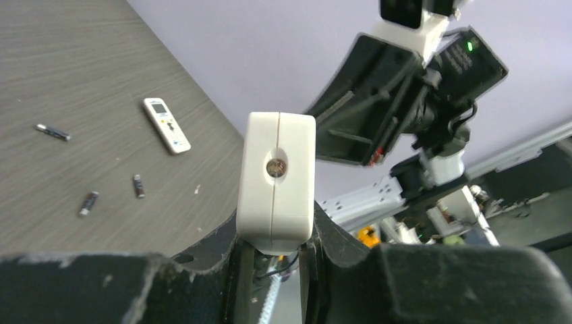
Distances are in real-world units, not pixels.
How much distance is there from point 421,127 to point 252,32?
59.0 cm

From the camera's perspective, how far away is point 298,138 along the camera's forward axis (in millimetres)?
79

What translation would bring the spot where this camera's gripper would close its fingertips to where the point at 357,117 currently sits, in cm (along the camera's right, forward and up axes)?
(5.9, 7.9, 5.4)

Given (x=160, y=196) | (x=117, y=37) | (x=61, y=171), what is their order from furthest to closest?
(x=117, y=37) → (x=160, y=196) → (x=61, y=171)

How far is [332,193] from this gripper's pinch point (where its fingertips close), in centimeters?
80.3

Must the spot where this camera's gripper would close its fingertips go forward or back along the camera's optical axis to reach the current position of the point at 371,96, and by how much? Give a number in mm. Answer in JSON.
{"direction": "forward", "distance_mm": 71}

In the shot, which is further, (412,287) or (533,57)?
(533,57)

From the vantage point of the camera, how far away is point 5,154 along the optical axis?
1.250 feet

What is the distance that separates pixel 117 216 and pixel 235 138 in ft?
1.38

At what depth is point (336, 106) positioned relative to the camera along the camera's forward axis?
0.734 ft

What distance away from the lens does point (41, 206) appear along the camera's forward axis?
383mm

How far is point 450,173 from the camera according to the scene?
51.5cm

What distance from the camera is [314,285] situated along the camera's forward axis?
0.08 meters

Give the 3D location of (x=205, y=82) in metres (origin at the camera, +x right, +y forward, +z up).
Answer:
(-0.235, 0.846, 0.232)

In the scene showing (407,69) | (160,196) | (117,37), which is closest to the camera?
(407,69)

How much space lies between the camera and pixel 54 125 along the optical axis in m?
0.45

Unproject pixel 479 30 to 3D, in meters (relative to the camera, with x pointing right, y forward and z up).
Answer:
(0.441, 0.658, 0.303)

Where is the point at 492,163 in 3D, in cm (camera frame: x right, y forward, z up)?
(55.2, 77.0, -0.1)

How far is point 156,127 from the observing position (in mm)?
597

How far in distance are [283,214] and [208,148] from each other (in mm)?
669

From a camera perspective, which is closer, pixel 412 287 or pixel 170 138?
pixel 412 287

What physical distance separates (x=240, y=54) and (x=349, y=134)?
0.65 metres

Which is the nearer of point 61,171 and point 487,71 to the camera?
point 487,71

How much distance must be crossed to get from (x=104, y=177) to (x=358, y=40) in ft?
1.45

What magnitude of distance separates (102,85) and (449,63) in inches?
23.04

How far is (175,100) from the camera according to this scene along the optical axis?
2.315ft

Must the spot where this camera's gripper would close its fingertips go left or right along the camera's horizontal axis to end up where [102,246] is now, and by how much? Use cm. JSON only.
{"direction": "left", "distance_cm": 26.2}
